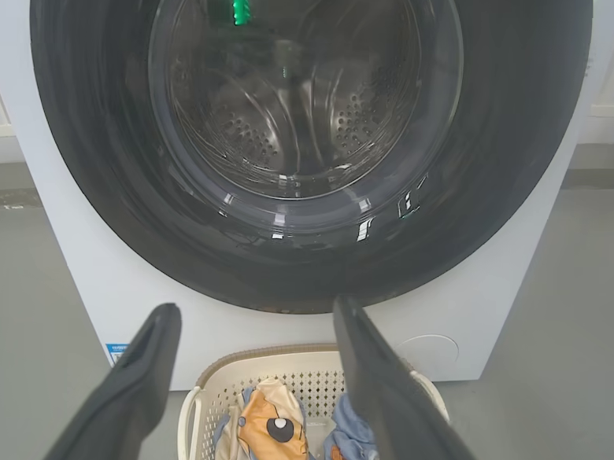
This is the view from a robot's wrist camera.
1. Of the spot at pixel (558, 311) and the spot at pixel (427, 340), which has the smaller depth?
spot at pixel (427, 340)
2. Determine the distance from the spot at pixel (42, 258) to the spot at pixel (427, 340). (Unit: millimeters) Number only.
957
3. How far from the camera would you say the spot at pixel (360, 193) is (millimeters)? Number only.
470
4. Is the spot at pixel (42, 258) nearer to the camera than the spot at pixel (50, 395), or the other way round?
spot at pixel (50, 395)
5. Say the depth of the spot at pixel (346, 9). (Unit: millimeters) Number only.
370
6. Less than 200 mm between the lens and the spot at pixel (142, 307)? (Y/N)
N
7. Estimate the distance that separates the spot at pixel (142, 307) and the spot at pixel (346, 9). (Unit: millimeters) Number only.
425
